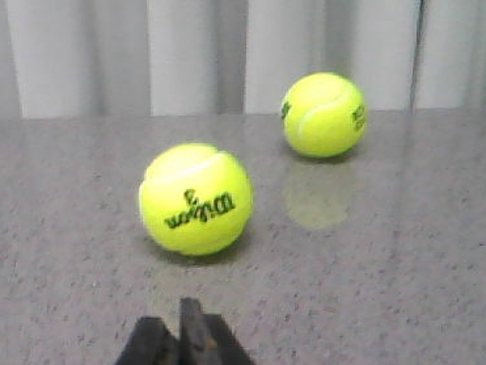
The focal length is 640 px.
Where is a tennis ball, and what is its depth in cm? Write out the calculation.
Location: (194, 194)
Edges: (139, 199), (252, 199)
Apparent size = 252 - 139 = 113 px
Real size ≈ 6.9 cm
Distance = focal length · real size / apparent size = 640 · 6.9 / 113 = 39.1 cm
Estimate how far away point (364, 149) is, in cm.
56.2
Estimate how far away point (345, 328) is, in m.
0.34
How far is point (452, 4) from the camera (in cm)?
60.6
